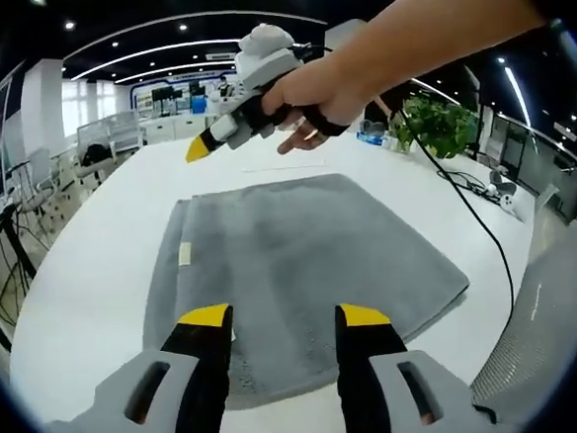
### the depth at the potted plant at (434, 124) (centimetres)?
roughly 63.0 centimetres

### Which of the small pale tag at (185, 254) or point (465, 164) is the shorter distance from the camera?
the small pale tag at (185, 254)

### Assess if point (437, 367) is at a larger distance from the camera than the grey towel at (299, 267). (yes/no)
no

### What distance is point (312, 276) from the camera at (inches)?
roughly 9.0 inches

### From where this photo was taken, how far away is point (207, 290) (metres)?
roughly 0.200 metres

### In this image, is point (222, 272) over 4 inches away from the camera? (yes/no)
yes

